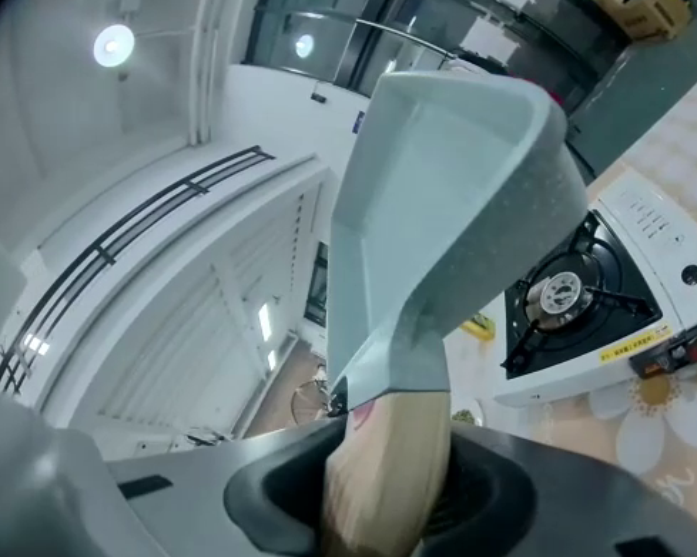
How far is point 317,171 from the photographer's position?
300.7 centimetres

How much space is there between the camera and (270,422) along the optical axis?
5249 millimetres

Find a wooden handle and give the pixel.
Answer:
(381,505)

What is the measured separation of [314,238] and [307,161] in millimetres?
1567

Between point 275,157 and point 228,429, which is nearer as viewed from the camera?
point 275,157

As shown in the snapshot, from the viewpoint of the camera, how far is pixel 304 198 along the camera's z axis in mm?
3645

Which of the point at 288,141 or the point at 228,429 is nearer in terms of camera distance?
the point at 288,141

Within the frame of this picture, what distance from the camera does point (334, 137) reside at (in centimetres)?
288.6

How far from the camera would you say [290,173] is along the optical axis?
279.3cm

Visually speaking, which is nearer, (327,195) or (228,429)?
(327,195)

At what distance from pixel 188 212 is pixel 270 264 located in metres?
2.01

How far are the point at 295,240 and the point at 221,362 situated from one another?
264.6cm

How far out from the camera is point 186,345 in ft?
7.70

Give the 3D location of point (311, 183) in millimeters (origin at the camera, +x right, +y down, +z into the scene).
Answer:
(-540, -1353, 3013)

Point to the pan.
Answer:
(443, 177)

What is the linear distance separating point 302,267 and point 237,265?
2.21 m

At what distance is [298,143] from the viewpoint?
10.295 feet

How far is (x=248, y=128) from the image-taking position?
3.27m

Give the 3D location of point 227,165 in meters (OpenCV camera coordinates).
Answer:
(-1.799, -1.676, 2.932)
